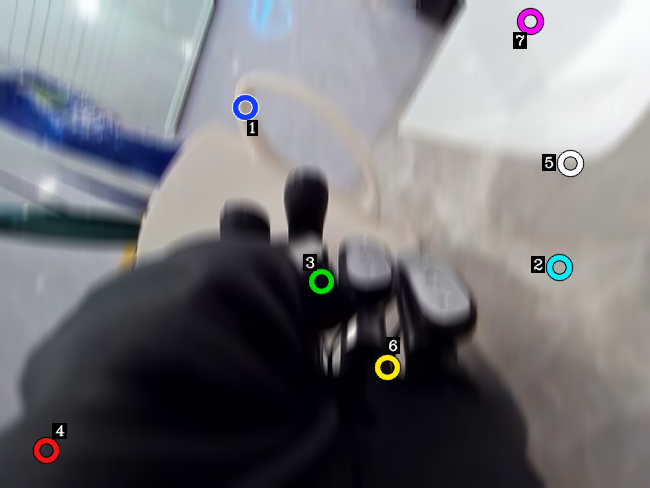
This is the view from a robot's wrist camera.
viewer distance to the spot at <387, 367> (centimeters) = 8.6
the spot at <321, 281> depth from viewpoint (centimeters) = 9.6
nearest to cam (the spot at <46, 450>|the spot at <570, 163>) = spot at <46, 450>
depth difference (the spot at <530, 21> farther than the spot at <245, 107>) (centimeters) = 12.2
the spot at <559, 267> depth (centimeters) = 9.9
